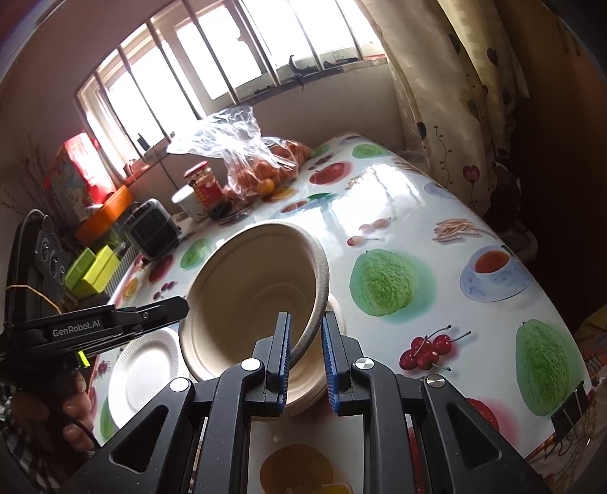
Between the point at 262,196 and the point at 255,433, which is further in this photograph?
the point at 262,196

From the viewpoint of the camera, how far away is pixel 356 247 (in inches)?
11.41

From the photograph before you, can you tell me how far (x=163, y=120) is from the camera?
0.599 m

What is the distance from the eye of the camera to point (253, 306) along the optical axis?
0.199 meters

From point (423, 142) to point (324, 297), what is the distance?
0.494 meters

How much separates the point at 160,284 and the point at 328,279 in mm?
437

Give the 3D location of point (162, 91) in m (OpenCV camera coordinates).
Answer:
(-0.474, -0.563, 0.529)

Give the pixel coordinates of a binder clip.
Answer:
[569,414]

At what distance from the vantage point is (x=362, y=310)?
226mm

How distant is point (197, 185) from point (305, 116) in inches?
15.49

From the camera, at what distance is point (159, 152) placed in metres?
0.663

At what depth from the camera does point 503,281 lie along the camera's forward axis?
0.167 metres

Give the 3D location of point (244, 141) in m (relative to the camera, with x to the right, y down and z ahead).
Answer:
(-0.143, -0.286, 0.508)

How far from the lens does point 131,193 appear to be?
2.334ft

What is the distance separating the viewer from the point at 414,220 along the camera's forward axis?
275 millimetres

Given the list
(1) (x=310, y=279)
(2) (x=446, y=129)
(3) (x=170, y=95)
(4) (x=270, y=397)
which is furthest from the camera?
(3) (x=170, y=95)

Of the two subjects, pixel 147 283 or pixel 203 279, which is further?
pixel 147 283

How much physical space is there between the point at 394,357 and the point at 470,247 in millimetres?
146
